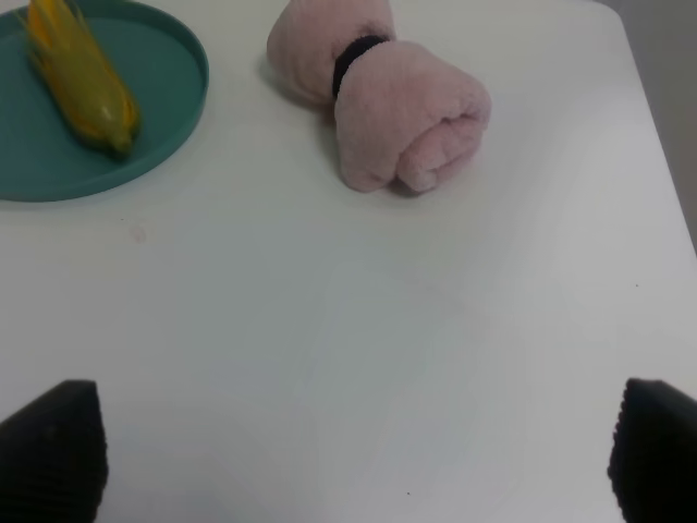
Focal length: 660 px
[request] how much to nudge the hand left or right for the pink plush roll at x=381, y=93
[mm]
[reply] right: 28 mm
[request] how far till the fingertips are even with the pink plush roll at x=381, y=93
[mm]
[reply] 339 mm
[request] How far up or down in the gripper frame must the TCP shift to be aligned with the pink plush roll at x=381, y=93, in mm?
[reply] up: 9 mm
